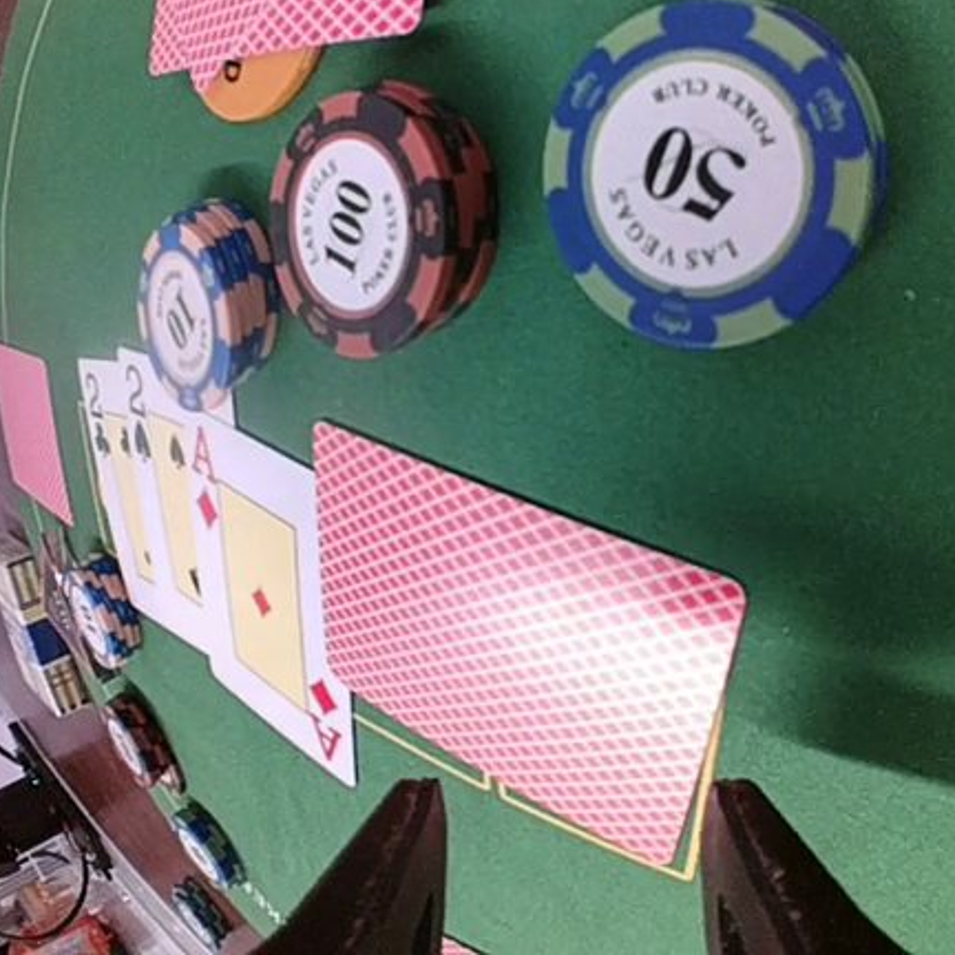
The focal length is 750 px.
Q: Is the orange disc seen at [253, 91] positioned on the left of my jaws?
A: yep
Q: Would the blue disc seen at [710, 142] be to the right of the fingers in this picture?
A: yep
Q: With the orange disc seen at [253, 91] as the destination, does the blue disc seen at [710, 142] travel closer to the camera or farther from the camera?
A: farther
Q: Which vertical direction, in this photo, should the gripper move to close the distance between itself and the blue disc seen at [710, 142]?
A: up
